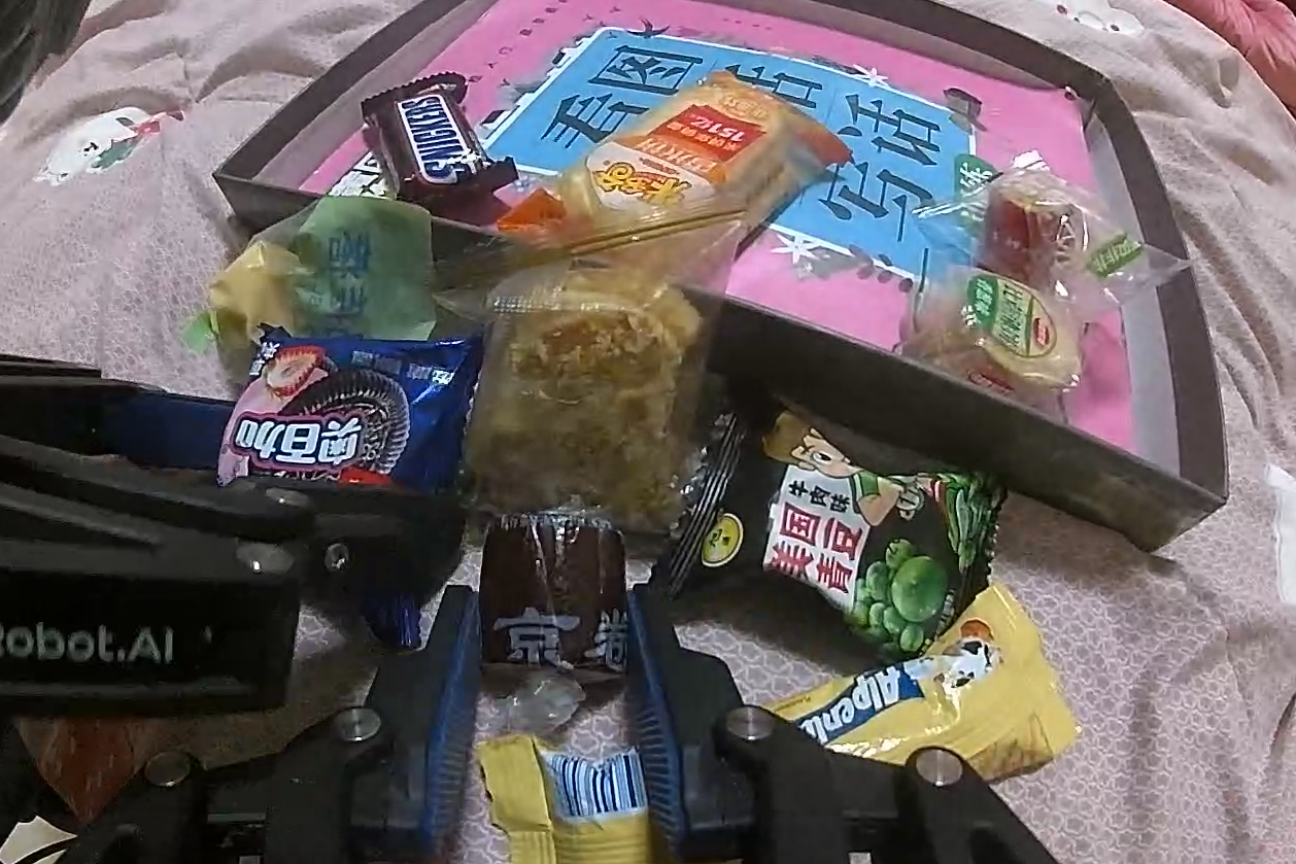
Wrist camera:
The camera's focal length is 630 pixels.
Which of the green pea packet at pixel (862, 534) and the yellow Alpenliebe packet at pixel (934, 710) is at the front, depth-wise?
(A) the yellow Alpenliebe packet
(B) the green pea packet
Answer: A
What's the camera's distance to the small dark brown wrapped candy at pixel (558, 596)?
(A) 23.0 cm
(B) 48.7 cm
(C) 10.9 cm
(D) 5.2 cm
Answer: C
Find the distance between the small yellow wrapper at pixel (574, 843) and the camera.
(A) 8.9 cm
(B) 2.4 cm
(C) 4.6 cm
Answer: A
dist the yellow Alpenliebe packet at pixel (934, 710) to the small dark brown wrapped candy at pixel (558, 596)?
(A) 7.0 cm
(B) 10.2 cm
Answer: A
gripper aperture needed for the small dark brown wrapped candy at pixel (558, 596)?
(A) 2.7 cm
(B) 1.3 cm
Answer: A
